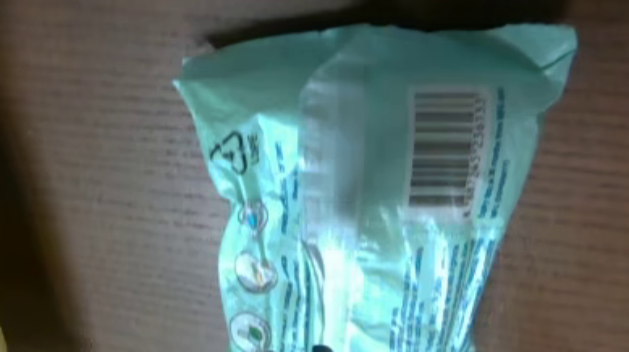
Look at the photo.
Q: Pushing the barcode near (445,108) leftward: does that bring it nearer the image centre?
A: Yes
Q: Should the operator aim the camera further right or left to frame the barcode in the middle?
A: Right
